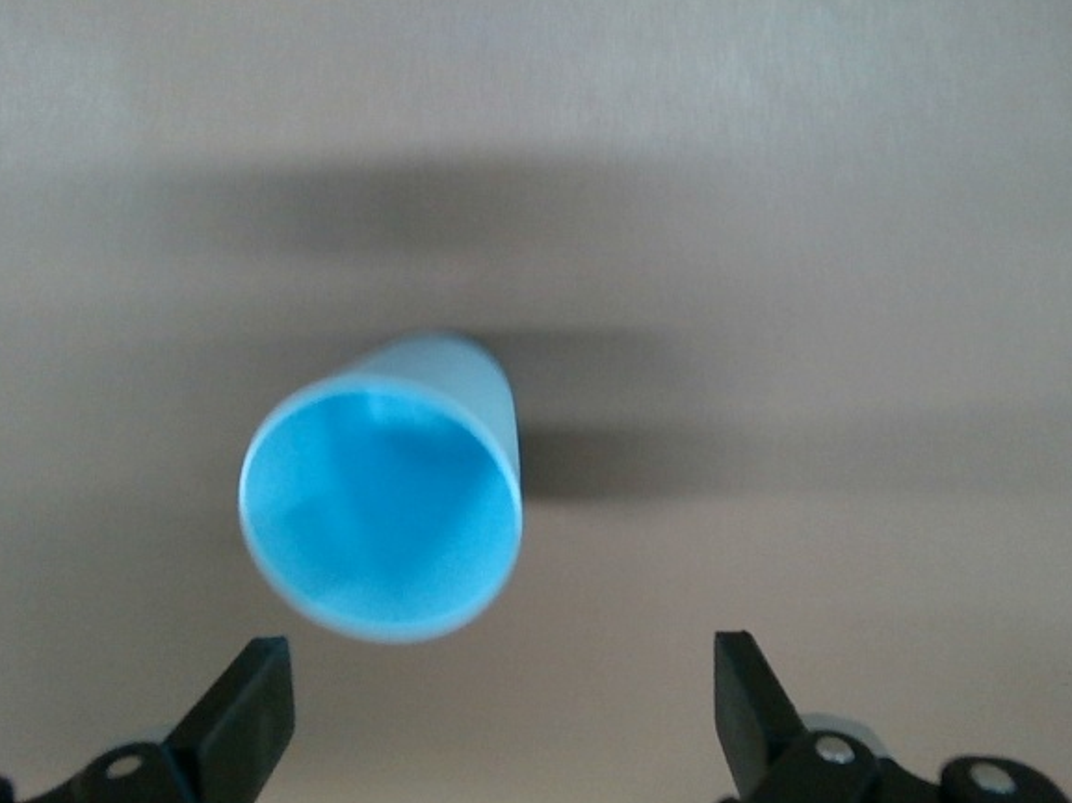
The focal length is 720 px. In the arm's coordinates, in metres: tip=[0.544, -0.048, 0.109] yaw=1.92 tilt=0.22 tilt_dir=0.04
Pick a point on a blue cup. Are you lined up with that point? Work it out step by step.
Blue cup: pixel (381, 502)
Where the gripper would land: (525, 531)
Error right in the picture ~ -0.055 m
Error up in the picture ~ -0.014 m (measured in the arm's xy plane; from this camera angle, the point appears above the landing spot)
Picture right, in the arm's axes = (cos(yaw), sin(yaw)) = (cos(1.92), sin(1.92)) = (-0.342, 0.940)
Picture up, in the arm's axes = (-sin(yaw), cos(yaw)) = (-0.940, -0.342)
Move = error right * picture right + error up * picture up = -0.055 * (-0.342, 0.940) + (-0.014) * (-0.940, -0.342) = (0.032, -0.047) m
Target = tip + move = (0.544, -0.048) + (0.032, -0.047) = (0.576, -0.095) m
Distance to move = sqrt(0.032**2 + (-0.047)**2) = 0.057 m
Lined up (within 0.02 m)? 0.057 >= 0.02, so no
